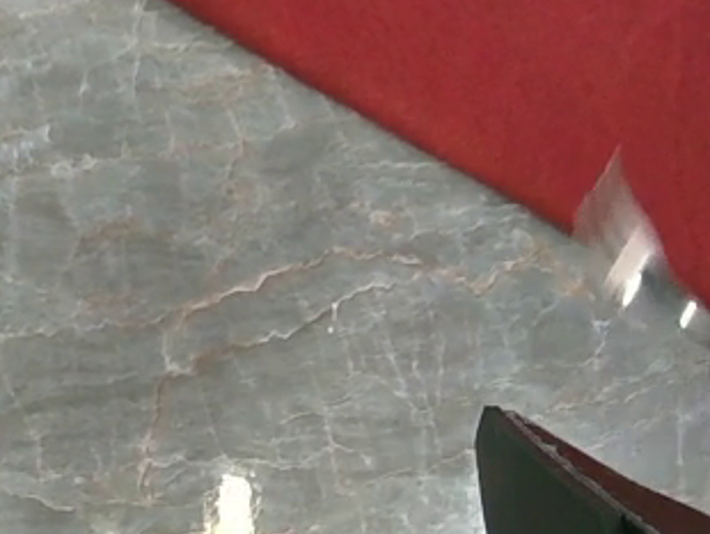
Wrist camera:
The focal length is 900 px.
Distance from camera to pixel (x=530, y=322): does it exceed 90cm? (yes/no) No.
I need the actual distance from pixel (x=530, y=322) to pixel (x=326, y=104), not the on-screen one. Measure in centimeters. 12.7cm.
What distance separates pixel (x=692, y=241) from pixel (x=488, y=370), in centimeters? 12.0cm.
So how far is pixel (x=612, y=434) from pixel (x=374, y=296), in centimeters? 13.0cm.
